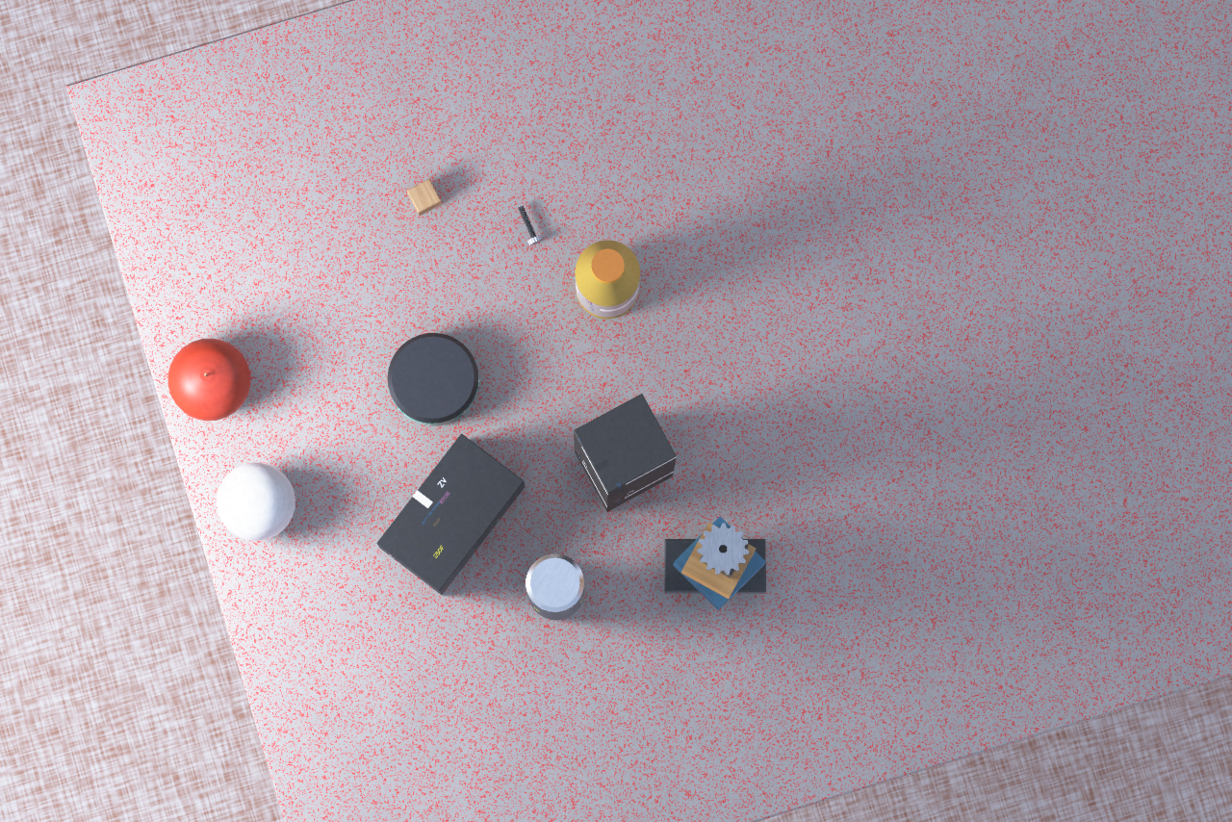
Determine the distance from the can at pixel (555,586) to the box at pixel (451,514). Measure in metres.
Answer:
About 0.14 meters, straight-line.
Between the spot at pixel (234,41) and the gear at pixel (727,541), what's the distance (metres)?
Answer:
Just about 0.69 meters.
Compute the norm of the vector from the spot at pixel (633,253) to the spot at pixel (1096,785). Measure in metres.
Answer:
Approximately 1.04 meters.
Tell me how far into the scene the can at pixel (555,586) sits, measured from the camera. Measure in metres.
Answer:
I'd say 4.17 meters.
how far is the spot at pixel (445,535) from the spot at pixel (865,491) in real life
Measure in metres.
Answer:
I get 0.40 meters.
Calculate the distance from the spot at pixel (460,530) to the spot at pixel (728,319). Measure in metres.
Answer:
0.33 meters
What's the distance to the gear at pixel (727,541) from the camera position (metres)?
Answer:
Roughly 4.12 meters from the viewpoint.
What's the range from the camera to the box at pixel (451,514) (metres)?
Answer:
Its depth is about 4.24 meters.
